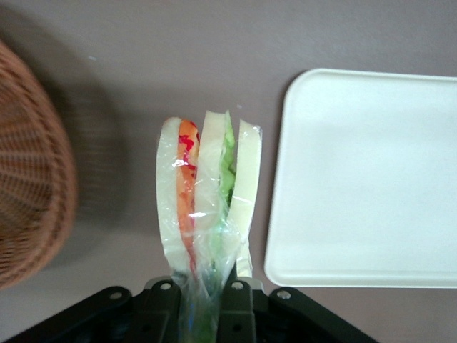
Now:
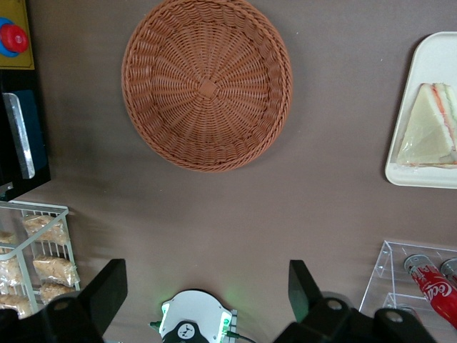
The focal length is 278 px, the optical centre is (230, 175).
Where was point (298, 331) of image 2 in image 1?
on the gripper
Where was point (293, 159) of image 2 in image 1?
[130, 253]
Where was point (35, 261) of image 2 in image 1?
out of view
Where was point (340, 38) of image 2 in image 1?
[168, 69]
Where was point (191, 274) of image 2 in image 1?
out of view
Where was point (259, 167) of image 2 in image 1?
[78, 266]
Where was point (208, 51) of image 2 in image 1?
out of view
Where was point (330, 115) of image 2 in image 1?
hidden
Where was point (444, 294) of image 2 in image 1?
out of view
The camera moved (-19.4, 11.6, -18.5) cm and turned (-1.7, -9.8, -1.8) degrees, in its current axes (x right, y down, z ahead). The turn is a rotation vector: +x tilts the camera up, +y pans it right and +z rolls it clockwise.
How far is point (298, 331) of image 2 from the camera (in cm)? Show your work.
Same point in image 1: it moves with the camera, so can't triangulate
Depth ≈ 8.4 cm
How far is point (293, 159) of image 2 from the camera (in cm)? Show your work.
Same point in image 1: (130, 253)
Lens distortion: small
Without the rotation = (130, 253) rotated by (1.7, 9.8, 1.8) degrees = (179, 239)
Shift in x = 179 - 293 = -114 px
Pixels from centre = 179 - 230 = -51 px
Depth = (focal length · move right - pixels from centre · move ahead) / shift = (278 · (-19.4) - (-51) · (-18.5)) / (-114) = (-5393.2 - 943.5) / (-114) = -6336.7 / (-114) = 55.6 cm
